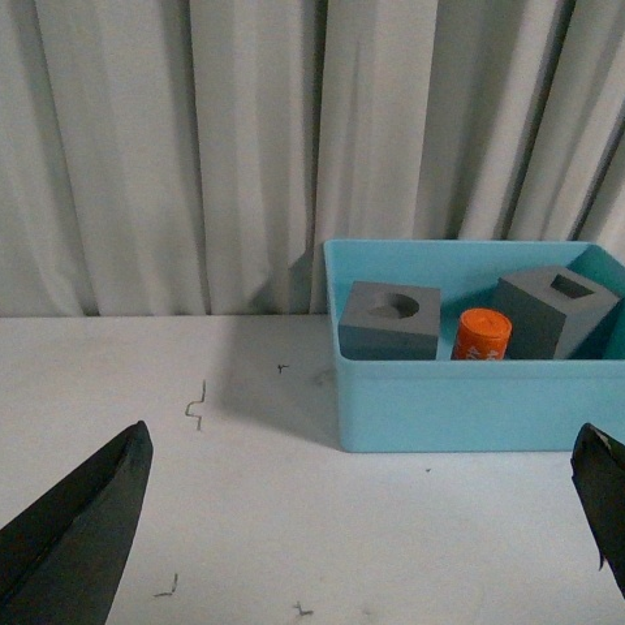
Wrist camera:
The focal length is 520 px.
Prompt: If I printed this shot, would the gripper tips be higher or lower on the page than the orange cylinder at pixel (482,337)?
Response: lower

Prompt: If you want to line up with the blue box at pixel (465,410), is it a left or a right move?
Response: right

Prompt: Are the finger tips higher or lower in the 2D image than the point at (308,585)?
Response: higher

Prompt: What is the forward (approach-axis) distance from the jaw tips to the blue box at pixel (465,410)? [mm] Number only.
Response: 245

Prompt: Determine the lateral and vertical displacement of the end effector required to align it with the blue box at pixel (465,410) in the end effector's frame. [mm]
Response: right: 120, down: 200

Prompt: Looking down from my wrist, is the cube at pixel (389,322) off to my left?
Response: no

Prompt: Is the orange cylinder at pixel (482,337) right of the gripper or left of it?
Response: right

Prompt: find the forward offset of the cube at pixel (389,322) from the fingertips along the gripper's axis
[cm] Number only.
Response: 31.7

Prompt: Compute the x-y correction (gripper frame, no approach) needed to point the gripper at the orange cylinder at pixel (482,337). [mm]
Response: right: 148, down: 173

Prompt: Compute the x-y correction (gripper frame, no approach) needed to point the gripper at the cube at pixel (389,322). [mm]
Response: right: 67, down: 161

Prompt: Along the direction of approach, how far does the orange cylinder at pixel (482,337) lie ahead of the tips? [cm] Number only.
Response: 31.1

